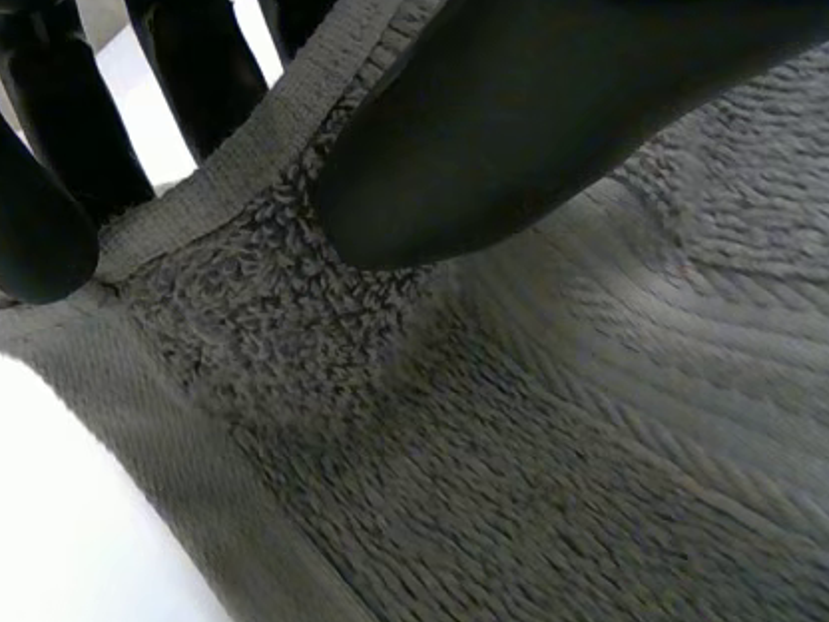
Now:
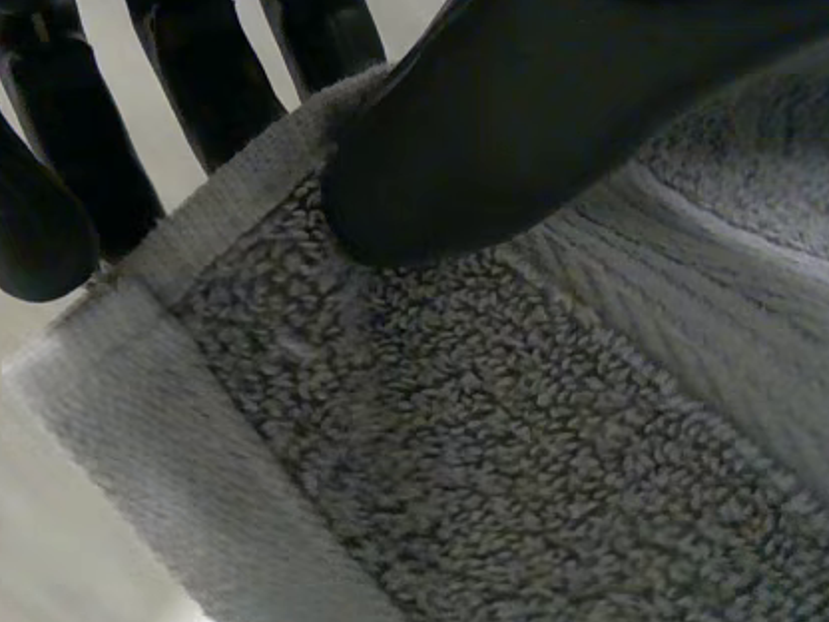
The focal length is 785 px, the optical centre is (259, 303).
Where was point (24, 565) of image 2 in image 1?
out of view
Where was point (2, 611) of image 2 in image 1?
out of view
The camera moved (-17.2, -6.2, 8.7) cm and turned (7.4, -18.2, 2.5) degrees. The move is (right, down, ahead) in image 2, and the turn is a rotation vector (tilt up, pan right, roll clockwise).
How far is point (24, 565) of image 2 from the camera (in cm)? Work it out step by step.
In image 1: out of view, so can't triangulate
Estimated depth ≈ 55.4 cm
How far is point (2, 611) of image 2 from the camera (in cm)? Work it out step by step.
In image 1: out of view, so can't triangulate
Estimated depth ≈ 55.4 cm
